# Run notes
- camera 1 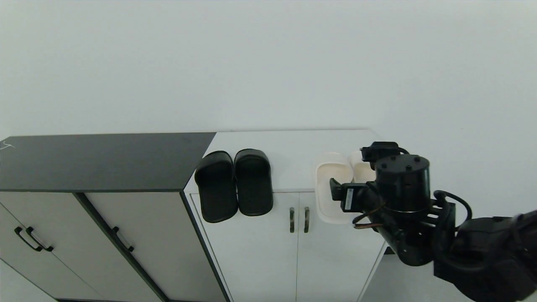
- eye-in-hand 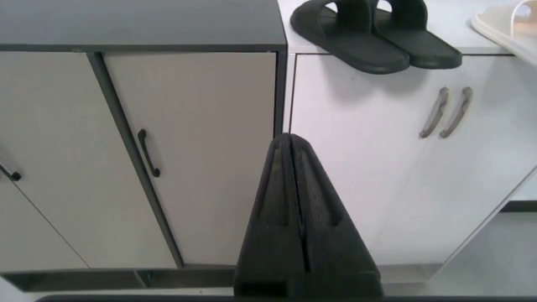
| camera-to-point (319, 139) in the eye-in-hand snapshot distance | 194 millimeters. |
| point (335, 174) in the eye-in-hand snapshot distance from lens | 220 millimeters. |
